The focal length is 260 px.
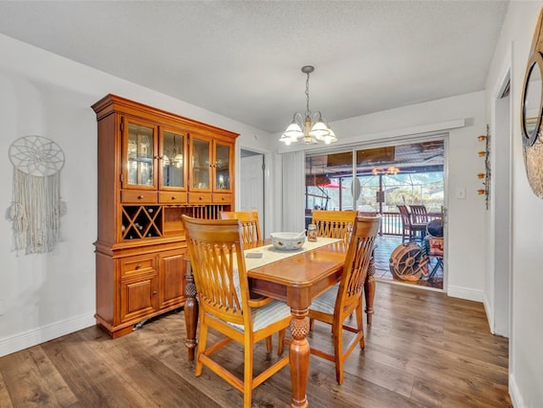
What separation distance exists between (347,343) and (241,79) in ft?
8.60

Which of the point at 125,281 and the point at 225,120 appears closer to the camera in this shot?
the point at 125,281

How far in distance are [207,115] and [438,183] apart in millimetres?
3153

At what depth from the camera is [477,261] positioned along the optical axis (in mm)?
2966

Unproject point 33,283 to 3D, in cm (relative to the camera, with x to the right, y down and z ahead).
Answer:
(-193, 65, 215)

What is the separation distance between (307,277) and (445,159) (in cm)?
287

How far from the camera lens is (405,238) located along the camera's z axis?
11.7 ft

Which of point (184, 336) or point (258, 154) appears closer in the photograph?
point (184, 336)

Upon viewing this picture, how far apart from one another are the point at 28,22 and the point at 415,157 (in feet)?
13.2

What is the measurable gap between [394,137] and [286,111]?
1.50 metres

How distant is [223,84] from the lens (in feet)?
9.19

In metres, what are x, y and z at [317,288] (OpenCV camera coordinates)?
(0.26, 0.47, 1.44)

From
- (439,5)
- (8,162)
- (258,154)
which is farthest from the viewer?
(258,154)

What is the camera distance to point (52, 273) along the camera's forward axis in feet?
7.36

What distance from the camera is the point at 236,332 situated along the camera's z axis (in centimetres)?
148

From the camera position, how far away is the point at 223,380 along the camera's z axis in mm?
1683

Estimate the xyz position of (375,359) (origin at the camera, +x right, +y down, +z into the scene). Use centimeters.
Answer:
(75, 112, 187)

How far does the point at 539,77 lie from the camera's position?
1065 mm

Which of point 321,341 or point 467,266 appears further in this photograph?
point 467,266

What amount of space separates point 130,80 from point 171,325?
2.46 meters

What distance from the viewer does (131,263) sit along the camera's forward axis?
2.33m

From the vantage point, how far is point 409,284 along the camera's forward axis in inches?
138

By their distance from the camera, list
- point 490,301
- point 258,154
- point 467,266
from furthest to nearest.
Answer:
point 258,154
point 467,266
point 490,301
